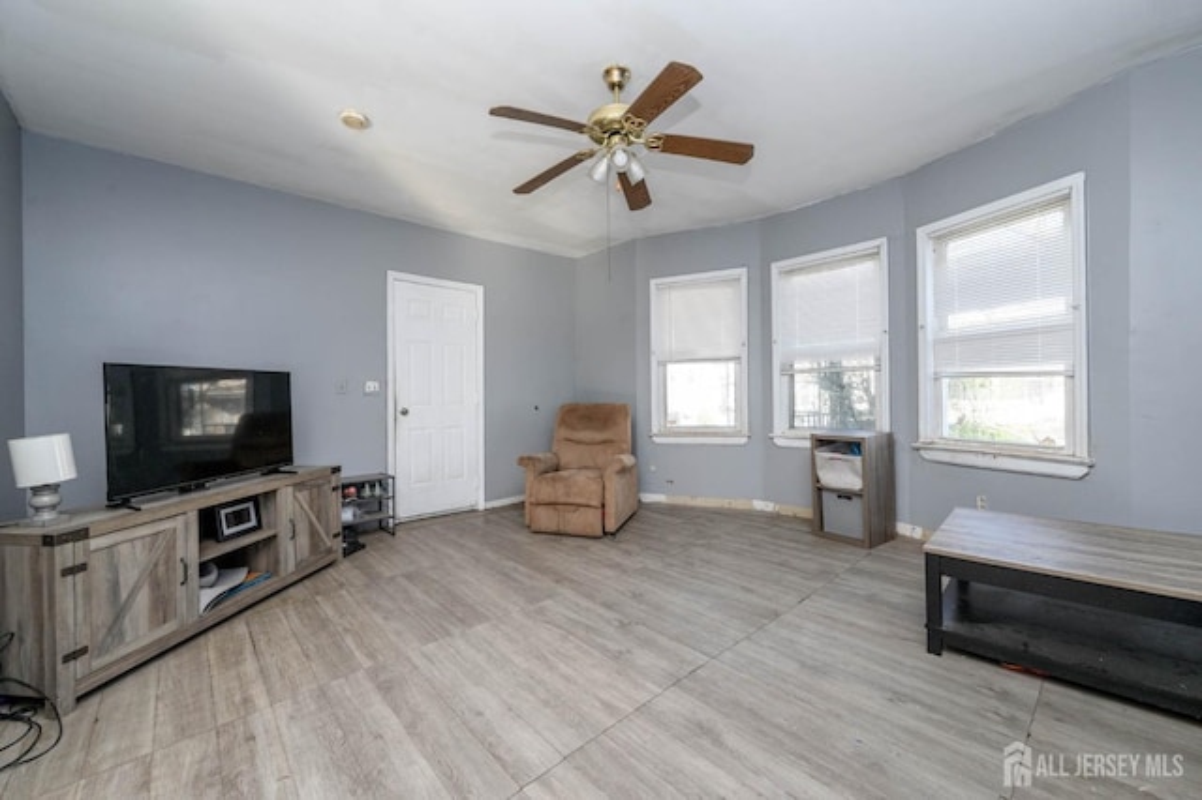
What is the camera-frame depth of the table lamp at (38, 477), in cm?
174.1
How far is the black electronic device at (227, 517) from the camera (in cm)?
246.1
